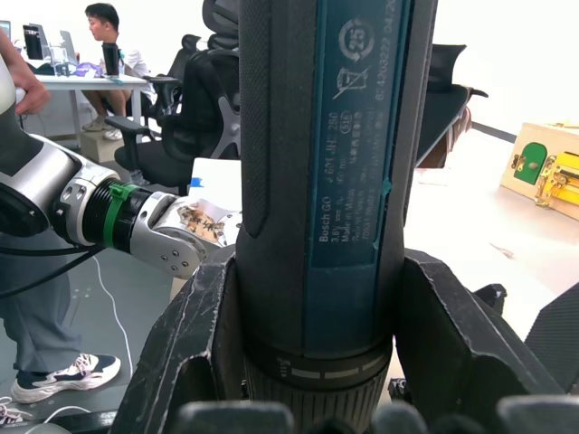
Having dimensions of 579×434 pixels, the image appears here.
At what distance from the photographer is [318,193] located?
0.063m

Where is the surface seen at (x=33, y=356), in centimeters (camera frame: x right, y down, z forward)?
(-65.6, 35.7, 89.6)

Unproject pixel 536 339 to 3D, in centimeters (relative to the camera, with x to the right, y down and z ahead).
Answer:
(10.7, 5.3, 15.3)

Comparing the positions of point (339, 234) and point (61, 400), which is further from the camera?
point (61, 400)

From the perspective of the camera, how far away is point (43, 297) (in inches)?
31.34

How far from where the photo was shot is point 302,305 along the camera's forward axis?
0.233ft

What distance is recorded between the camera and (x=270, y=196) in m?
0.065

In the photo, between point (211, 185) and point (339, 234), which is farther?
point (211, 185)

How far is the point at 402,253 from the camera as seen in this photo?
0.249ft

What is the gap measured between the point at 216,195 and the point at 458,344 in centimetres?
49.3

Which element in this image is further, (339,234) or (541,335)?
(541,335)

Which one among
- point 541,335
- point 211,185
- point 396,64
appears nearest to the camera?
point 396,64

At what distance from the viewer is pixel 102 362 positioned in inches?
40.71

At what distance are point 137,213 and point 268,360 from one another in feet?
0.743

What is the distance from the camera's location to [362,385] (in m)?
0.079

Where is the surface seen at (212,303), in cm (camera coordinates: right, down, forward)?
(-1.4, 1.6, 6.5)

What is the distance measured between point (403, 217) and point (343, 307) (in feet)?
0.071

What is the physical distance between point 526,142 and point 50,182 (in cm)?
75.2

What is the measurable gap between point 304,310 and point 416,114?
0.043 metres

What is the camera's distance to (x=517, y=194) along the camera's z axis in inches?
26.42

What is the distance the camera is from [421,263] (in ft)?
0.246

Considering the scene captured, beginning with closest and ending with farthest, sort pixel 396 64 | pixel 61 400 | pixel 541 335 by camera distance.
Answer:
pixel 396 64
pixel 541 335
pixel 61 400

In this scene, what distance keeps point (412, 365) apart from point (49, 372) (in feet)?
3.836
